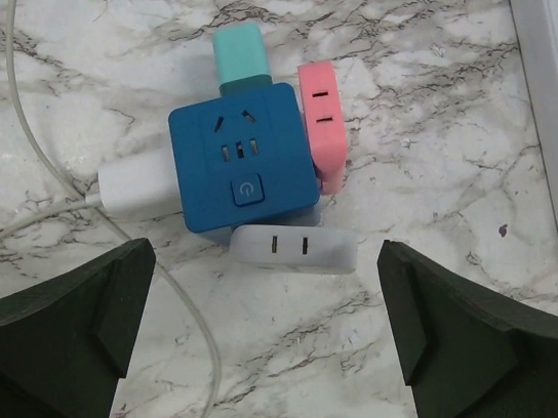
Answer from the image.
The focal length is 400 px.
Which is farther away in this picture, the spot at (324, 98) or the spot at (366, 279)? the spot at (366, 279)
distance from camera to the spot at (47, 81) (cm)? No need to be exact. 22 cm
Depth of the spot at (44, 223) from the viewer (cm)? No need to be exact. 23 cm
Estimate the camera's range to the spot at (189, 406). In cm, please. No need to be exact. 25 cm
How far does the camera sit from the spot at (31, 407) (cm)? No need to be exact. 8 cm
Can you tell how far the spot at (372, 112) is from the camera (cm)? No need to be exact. 27 cm
